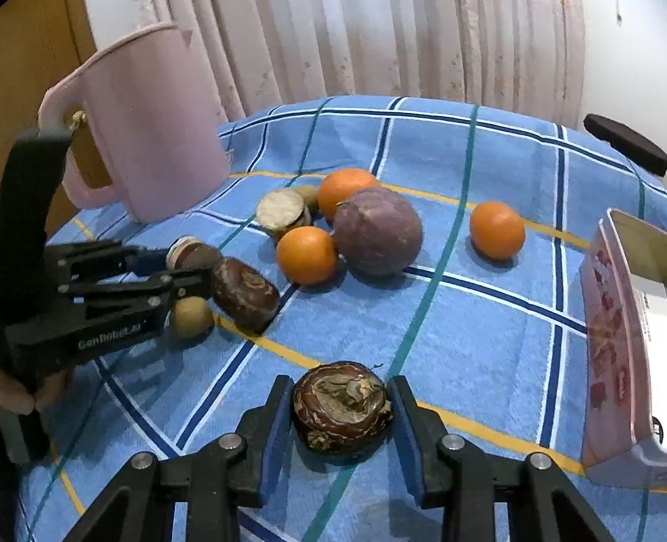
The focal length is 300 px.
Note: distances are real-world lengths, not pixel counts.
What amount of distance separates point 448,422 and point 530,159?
20.7 centimetres

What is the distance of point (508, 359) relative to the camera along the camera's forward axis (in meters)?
0.126

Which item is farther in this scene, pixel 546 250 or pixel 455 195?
pixel 455 195

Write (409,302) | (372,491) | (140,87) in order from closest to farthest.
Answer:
1. (372,491)
2. (409,302)
3. (140,87)

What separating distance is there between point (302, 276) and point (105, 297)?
0.111 meters

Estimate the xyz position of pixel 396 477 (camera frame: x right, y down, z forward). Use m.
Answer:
(0.025, 0.080, 0.096)

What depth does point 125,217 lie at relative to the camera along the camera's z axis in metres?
0.333

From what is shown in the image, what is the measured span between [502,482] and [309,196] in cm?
21.3

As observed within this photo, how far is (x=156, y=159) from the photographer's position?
259mm

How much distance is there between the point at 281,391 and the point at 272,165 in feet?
0.889

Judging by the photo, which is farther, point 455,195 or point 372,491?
point 455,195

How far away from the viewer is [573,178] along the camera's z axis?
17.2cm

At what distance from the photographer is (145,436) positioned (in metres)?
0.120

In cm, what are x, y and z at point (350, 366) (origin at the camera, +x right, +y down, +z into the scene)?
(0.7, 3.7, 11.2)

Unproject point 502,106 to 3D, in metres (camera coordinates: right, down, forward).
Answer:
(0.851, -0.876, 1.204)

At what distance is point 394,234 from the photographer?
0.150 m

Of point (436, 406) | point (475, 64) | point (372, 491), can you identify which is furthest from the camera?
point (475, 64)

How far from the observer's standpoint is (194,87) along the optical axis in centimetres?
26.2

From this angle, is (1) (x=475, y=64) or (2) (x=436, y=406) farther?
(1) (x=475, y=64)

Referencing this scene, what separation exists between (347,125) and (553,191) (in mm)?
195

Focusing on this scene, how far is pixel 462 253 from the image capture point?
0.182 metres

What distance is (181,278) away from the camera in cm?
16.4

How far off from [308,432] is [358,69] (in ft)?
3.828
